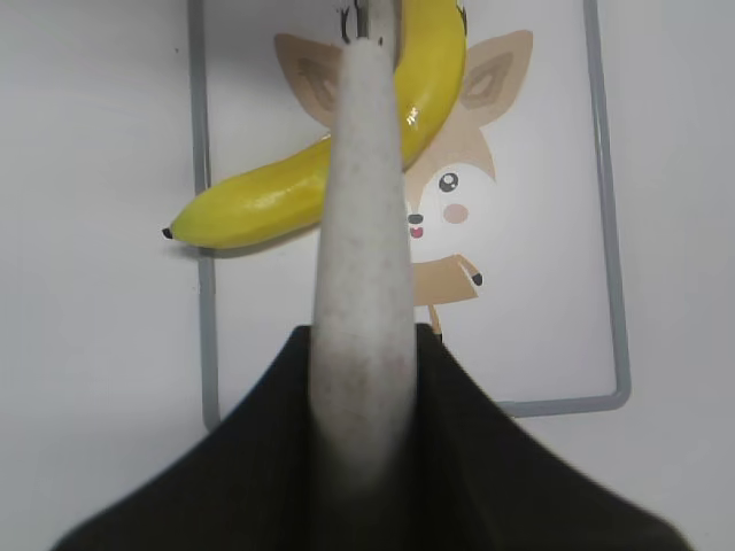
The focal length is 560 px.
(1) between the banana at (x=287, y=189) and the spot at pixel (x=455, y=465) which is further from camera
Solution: The banana at (x=287, y=189).
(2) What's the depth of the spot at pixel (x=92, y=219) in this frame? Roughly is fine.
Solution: 288 millimetres.
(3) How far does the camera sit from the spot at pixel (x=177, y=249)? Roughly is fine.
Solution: 290 millimetres.
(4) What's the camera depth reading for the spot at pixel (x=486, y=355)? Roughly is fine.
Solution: 293 millimetres.
